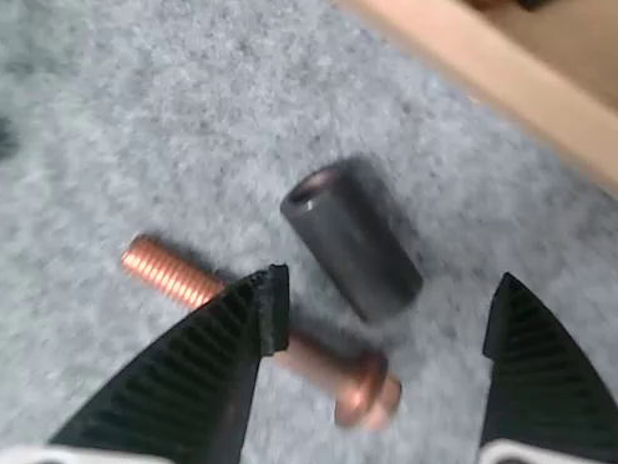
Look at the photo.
For the cardboard box and the copper bolt, whose distance to the camera is larger?
A: the copper bolt B: the cardboard box
Answer: A
The black sleeve width?
Answer: 1.8cm
How far is the black sleeve from me, looking through this camera?
A: 25.7cm B: 12.1cm
Answer: B
how long is the black sleeve actually, not in the image
A: 3.7cm B: 2.0cm
Answer: A
